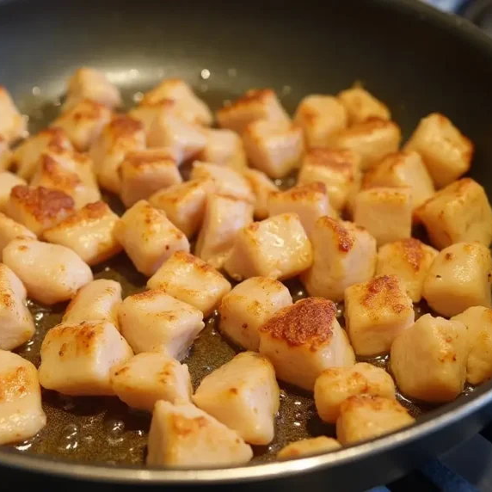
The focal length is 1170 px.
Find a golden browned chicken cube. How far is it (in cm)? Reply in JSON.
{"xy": [192, 439], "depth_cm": 32.0}
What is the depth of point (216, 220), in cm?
41.2
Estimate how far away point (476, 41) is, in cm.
44.9
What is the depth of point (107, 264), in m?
0.43
